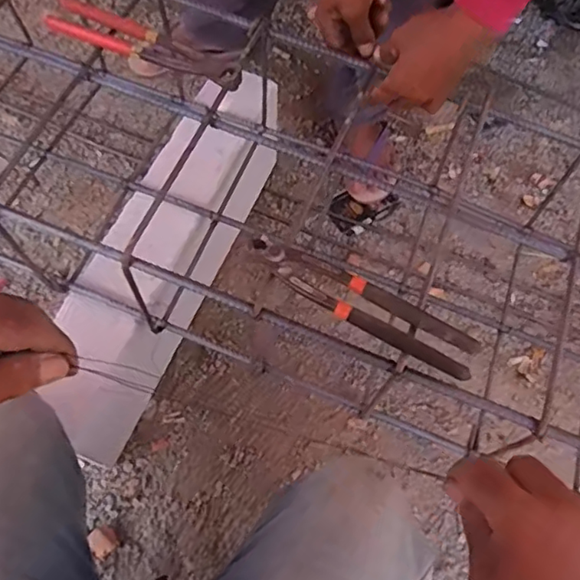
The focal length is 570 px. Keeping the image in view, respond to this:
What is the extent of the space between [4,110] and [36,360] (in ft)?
3.025

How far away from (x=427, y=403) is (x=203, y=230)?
16.78 inches

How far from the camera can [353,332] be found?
91.0 centimetres

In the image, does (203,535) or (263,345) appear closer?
(203,535)

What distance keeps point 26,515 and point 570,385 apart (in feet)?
2.471

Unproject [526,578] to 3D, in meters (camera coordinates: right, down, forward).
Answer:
(0.107, 0.129, 0.254)

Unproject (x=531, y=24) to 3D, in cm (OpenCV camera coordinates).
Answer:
(49.9, -55.0, 116.9)

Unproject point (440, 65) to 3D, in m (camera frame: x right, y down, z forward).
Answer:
(0.143, -0.213, 0.538)

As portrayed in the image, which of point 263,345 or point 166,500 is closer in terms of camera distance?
point 166,500

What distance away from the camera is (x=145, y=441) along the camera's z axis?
834mm

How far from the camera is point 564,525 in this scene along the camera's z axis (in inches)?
10.00

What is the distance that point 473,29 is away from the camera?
51.2 centimetres

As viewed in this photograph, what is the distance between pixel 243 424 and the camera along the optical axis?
849 mm

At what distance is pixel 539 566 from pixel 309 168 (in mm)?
857

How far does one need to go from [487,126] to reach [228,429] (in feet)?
2.394

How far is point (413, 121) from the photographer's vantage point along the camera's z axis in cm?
109.8

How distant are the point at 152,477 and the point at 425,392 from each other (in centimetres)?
42.1

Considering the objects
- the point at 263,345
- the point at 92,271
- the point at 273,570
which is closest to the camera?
the point at 273,570

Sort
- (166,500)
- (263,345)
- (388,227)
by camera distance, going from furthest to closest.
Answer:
1. (388,227)
2. (263,345)
3. (166,500)

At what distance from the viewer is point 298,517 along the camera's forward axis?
574mm

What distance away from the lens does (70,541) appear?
20.48 inches

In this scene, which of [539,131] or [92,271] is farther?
[539,131]

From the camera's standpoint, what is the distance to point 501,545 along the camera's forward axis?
10.39 inches
